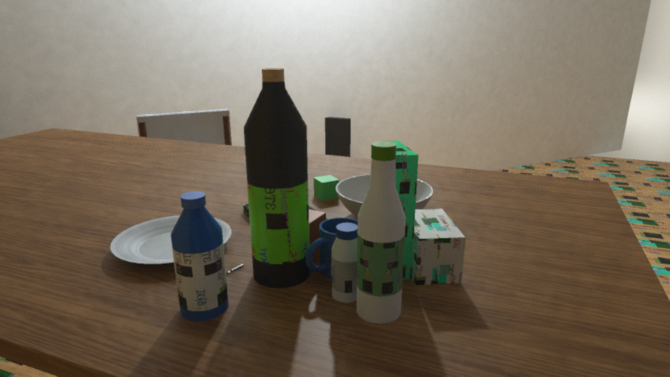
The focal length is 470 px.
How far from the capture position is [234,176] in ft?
3.971

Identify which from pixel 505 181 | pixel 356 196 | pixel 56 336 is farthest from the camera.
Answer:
pixel 505 181

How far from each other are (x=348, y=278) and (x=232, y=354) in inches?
7.15

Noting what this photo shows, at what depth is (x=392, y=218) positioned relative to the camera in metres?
0.564

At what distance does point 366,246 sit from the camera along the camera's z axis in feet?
1.901

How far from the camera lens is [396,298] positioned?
0.604 m

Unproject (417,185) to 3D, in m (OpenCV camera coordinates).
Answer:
(0.174, -0.005, 0.982)

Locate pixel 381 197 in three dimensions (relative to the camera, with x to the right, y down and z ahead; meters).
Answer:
(0.056, 0.011, 0.562)

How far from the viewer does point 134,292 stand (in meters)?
0.680

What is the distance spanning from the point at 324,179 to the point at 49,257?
0.544 meters

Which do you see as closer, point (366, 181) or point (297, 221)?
point (297, 221)

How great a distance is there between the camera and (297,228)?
67.0 centimetres

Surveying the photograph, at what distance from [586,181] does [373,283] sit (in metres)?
0.831

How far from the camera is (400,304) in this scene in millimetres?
617

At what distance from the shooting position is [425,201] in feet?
2.879

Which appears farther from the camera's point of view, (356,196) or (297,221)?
(356,196)

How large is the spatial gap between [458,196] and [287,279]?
529mm

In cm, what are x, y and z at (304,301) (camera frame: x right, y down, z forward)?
(-4.3, 15.8, 65.7)

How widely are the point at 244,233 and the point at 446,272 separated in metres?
0.383

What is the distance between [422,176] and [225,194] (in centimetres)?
49.8

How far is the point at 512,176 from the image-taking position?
1211 mm

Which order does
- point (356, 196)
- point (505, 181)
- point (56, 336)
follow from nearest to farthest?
point (56, 336), point (356, 196), point (505, 181)
